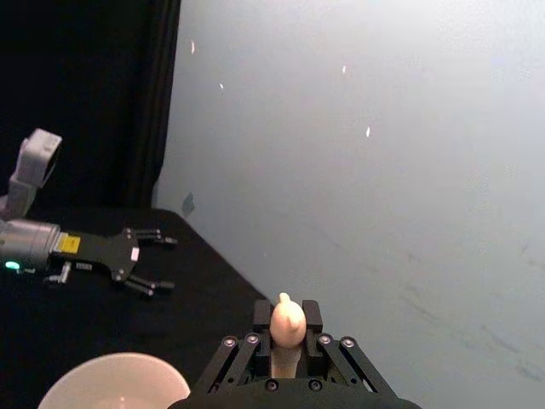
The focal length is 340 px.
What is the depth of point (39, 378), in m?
0.389
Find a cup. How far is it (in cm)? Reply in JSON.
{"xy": [111, 375], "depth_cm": 35.0}
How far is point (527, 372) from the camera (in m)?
0.354
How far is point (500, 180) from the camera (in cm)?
37.1
